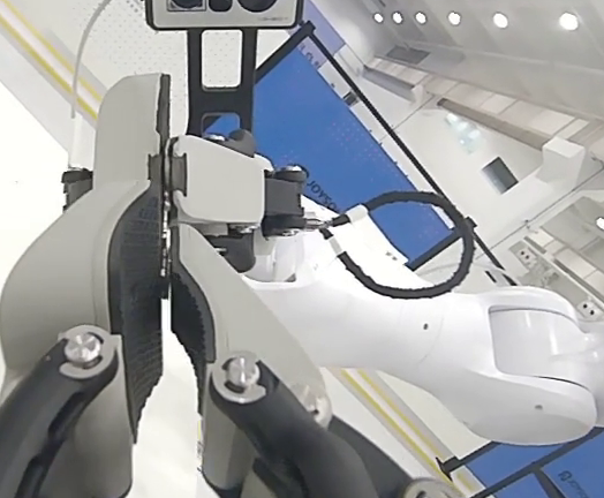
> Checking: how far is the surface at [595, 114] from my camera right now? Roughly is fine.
6.6 m
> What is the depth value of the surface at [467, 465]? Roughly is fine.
4.9 m
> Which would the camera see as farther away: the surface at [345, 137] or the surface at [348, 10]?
the surface at [348, 10]
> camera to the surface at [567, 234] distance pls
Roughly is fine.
6.7 m
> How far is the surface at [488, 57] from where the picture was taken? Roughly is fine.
7.4 m
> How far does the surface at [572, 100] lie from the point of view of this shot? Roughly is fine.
6.7 m
